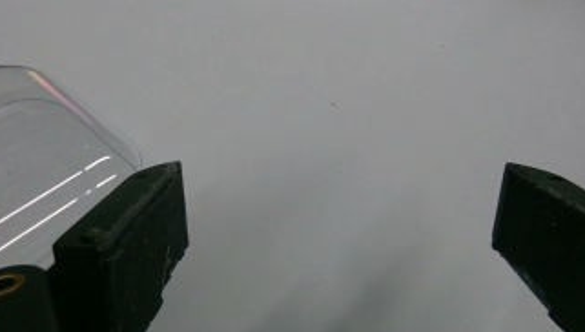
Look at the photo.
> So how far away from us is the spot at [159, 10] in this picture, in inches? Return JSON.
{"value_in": 9.7}
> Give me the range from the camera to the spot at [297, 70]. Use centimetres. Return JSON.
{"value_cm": 22.4}
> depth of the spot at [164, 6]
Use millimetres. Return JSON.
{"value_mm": 249}
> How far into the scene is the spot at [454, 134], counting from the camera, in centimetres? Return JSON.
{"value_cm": 20.6}
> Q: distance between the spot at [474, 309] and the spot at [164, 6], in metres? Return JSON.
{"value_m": 0.238}
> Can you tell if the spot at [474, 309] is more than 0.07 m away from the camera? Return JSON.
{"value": true}
